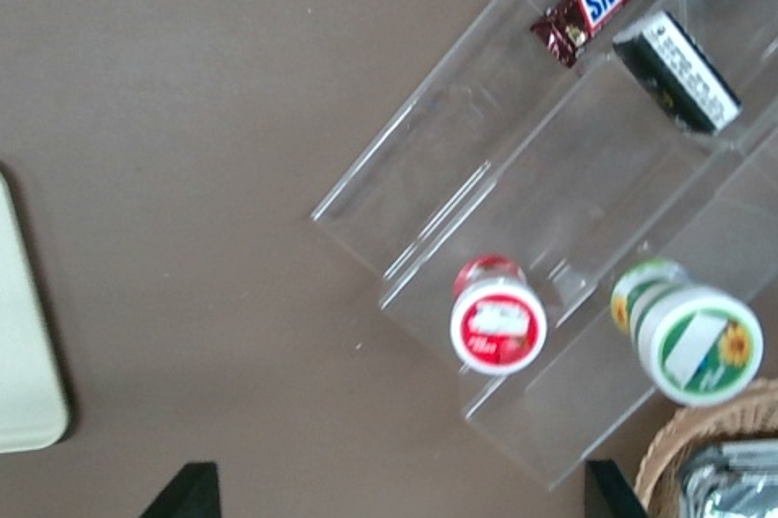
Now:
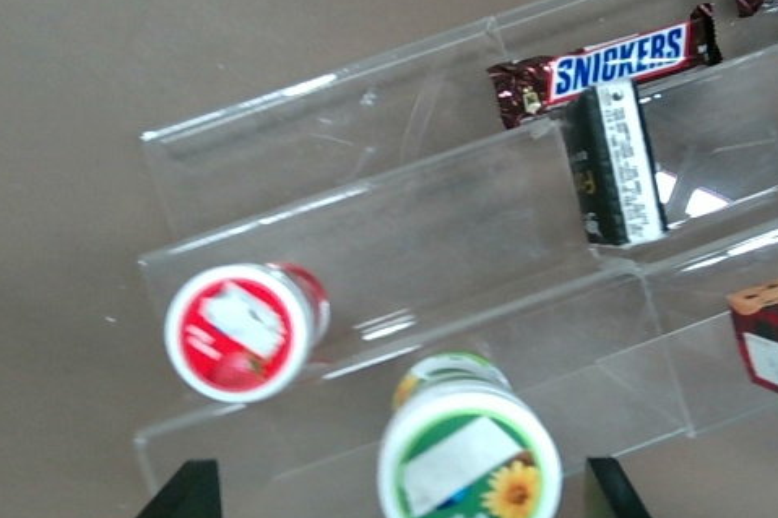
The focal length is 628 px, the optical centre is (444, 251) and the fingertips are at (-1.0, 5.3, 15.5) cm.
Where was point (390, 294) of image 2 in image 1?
[557, 240]
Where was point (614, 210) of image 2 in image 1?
[696, 112]
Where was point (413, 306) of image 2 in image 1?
[578, 239]
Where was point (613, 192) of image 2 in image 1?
[690, 101]
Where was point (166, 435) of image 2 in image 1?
[482, 405]
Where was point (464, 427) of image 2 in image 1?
[688, 325]
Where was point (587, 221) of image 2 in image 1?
[675, 120]
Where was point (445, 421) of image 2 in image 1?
[676, 327]
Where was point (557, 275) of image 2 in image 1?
[671, 167]
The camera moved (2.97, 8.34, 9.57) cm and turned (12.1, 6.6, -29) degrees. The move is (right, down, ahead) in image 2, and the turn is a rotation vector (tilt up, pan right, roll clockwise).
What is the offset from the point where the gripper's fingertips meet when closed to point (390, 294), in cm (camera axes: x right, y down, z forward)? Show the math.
Same point in image 1: (557, 240)
Lens distortion: small
With the camera's turn undone = (557, 240) rotated by (-12.1, -6.6, 29) degrees = (446, 407)
Shift in y = 407 − 294 = 113 px
Pixels from centre = 407 − 251 = 156 px
Depth = (focal length × move down − pixels from centre × move ahead) ÷ shift = (628 × 8.34 − 156 × 9.57) ÷ 113 = (5237.52 − 1492.92) ÷ 113 = 3744.6 ÷ 113 = 33.1 cm
Right of the camera = (x − centre x) × depth ÷ focal length = (390 − 444) × 33.1 ÷ 628 = -2.8 cm
Down from the camera = (y − centre y) × depth ÷ focal length = (294 − 251) × 33.1 ÷ 628 = 2.3 cm
Offset = (right, down, depth) − fingertips = (-2.8, 2.3, 33.1) − (-1.0, 5.3, 15.5) = (-1.8, -3.0, 17.6) cm
Between the fingers? no
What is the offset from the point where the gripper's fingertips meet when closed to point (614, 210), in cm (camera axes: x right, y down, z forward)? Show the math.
Same point in image 1: (696, 112)
Lens distortion: small
With the camera's turn undone = (696, 112) rotated by (-12.1, -6.6, 29) degrees = (619, 359)
Shift in y = 359 − 210 = 149 px
Pixels from centre = 359 − 251 = 108 px
Depth = (focal length × move down − pixels from centre × move ahead) ÷ shift = (628 × 8.34 − 108 × 9.57) ÷ 149 = (5237.52 − 1033.56) ÷ 149 = 4203.96 ÷ 149 = 28.2 cm
Right of the camera = (x − centre x) × depth ÷ focal length = (614 − 444) × 28.2 ÷ 628 = 7.6 cm
Down from the camera = (y − centre y) × depth ÷ focal length = (210 − 251) × 28.2 ÷ 628 = -1.8 cm
Offset = (right, down, depth) − fingertips = (7.6, -1.8, 28.2) − (-1.0, 5.3, 15.5) = (8.6, -7.1, 12.7) cm
Between the fingers? no
